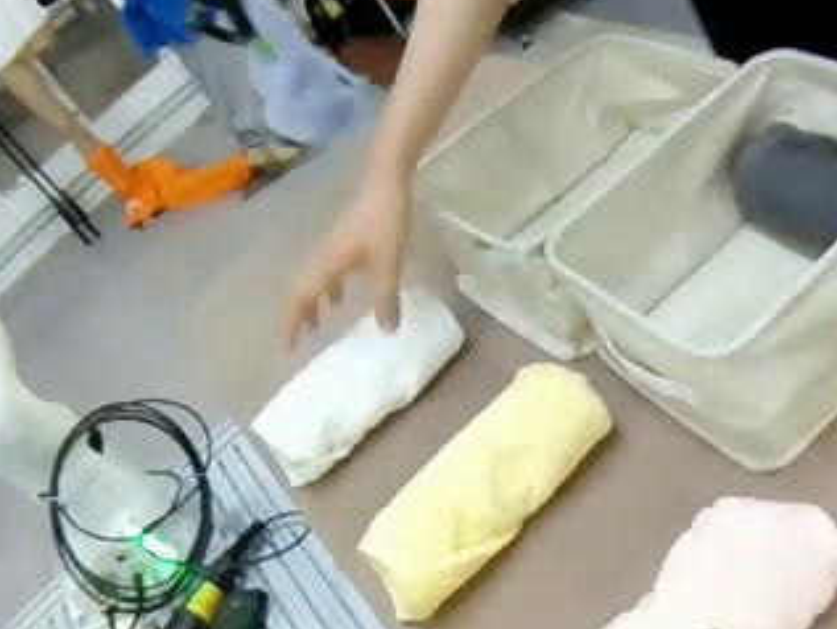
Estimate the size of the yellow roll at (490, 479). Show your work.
Real span ≈ 21.4 cm
Edge pixels: (386, 584), (588, 382)
Span in the image = sqrt((588 - 386)^2 + (584 - 382)^2) = 286 px
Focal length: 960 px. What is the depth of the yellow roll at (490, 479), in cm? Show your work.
Depth = focal length * real span / span in the image = 960 * 21.4 / 286 = 71.8 cm
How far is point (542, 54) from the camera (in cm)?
311.2
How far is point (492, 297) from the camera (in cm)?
91.1
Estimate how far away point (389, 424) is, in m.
0.906
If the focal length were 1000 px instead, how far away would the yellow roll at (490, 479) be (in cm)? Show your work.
Depth = focal length * real span / span in the image = 1000 * 21.4 / 286 = 74.8 cm
